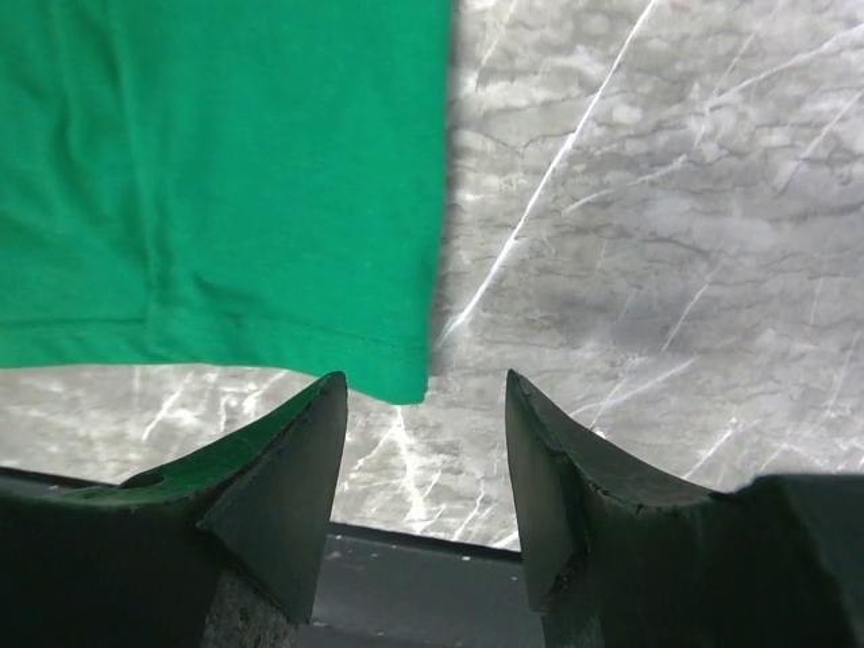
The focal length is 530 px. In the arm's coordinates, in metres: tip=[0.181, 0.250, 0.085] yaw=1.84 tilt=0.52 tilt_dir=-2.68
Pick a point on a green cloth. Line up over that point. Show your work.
Green cloth: at (223, 165)
Going straight down, the gripper lands at: (451, 301)
Offset right in the image ≈ -0.087 m
Offset up in the image ≈ 0.054 m
Image right, in the arm's axes = (cos(yaw), sin(yaw)) = (cos(1.84), sin(1.84)) = (-0.266, 0.964)
Image up, in the arm's axes = (-sin(yaw), cos(yaw)) = (-0.964, -0.266)
Move = offset right × image right + offset up × image up = -0.087 × (-0.266, 0.964) + 0.054 × (-0.964, -0.266) = (-0.029, -0.098) m
Target = tip + move = (0.181, 0.250) + (-0.029, -0.098) = (0.152, 0.152) m
Length of the move = √((-0.029)² + (-0.098)²) = 0.102 m
Lined up before moving (within 0.02 m)? 0.102 ≥ 0.02, so no
